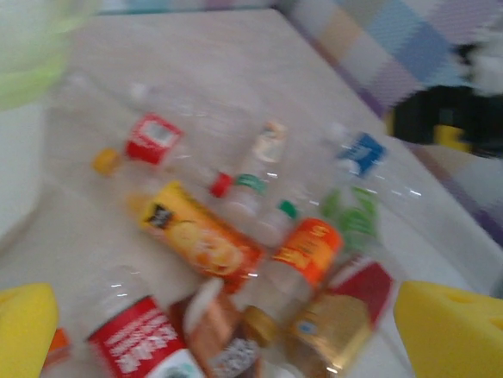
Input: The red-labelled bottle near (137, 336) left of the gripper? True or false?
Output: True.
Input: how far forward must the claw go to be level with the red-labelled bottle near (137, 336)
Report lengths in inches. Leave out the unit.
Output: 4.3
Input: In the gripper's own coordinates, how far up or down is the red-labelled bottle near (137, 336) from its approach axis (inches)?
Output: 6.0 down
